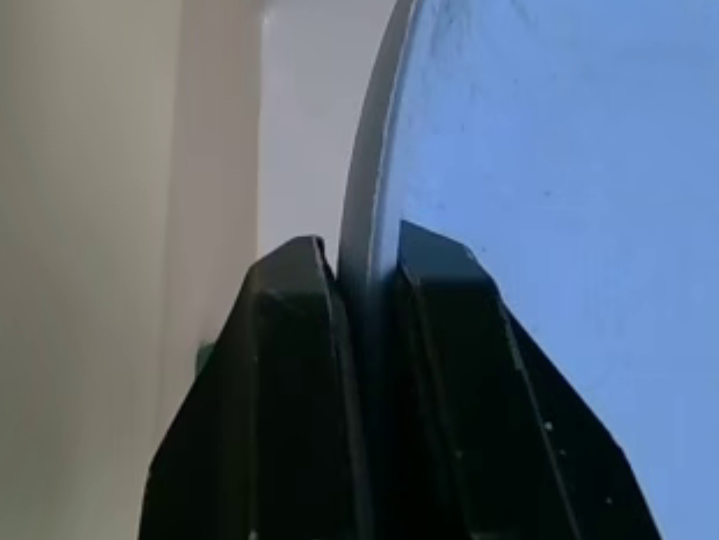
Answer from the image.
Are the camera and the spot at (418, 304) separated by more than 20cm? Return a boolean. False
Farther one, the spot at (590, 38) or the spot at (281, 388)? I think the spot at (590, 38).
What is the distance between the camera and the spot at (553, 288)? 12.8cm or so.
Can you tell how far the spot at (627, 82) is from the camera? Depth: 14.4cm.
